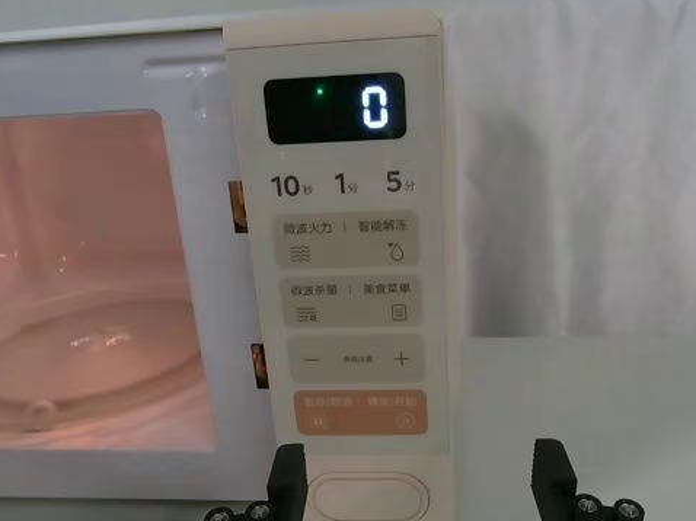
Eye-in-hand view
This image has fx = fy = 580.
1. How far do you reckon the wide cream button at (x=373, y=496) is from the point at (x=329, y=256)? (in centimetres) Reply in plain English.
Around 11.9 centimetres.
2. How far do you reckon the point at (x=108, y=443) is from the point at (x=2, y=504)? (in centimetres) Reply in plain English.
Around 8.8 centimetres.
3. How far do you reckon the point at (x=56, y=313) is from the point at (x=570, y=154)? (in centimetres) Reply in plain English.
Around 48.1 centimetres.
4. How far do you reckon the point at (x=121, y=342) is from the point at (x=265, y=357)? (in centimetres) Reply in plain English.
Around 22.9 centimetres.
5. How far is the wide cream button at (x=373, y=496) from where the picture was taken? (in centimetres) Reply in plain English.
Maybe 26.8 centimetres.
